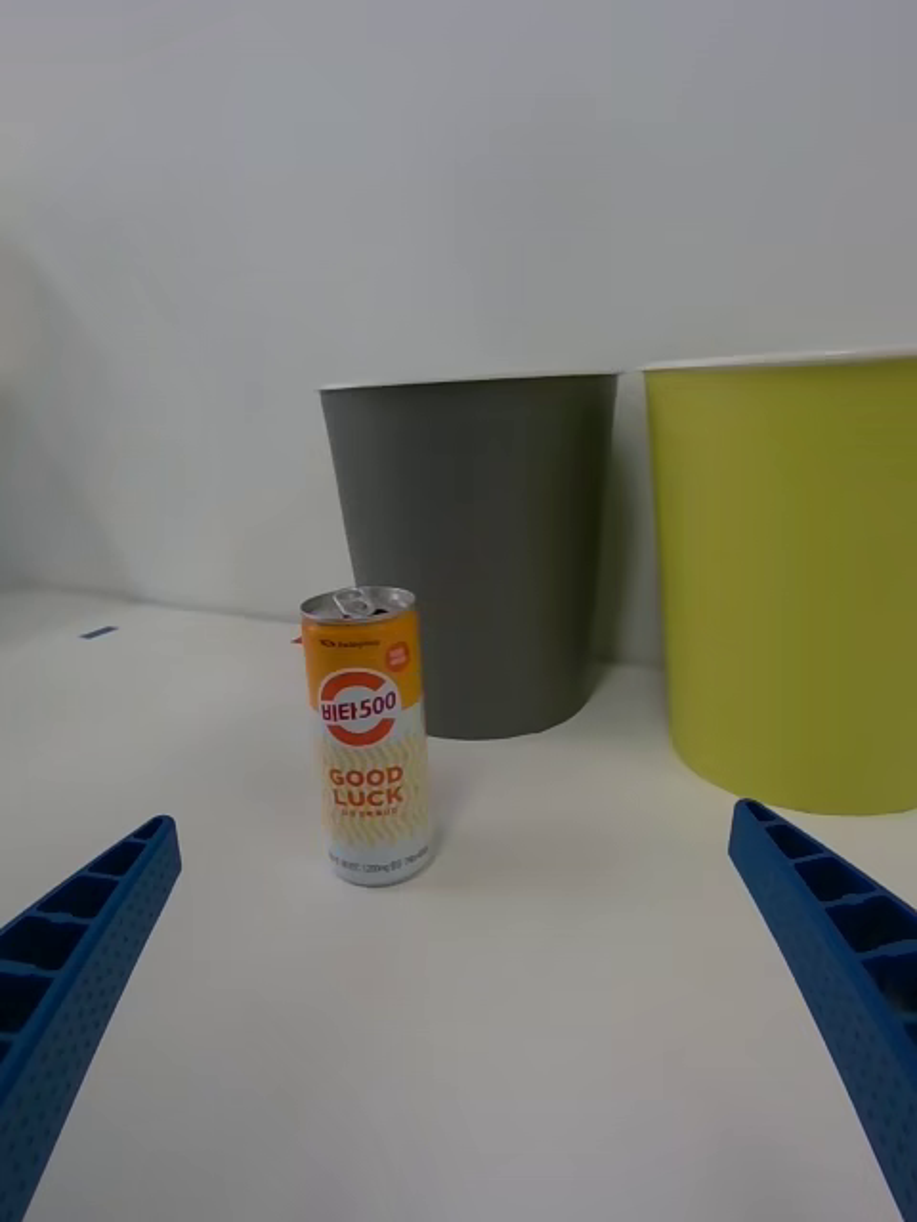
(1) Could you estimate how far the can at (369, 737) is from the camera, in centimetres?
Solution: 33 cm
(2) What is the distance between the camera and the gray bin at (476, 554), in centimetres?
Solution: 45 cm
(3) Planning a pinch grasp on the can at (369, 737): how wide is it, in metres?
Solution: 0.05 m
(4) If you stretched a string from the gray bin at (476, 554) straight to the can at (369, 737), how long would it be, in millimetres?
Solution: 161 mm
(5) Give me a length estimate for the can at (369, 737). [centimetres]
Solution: 14 cm
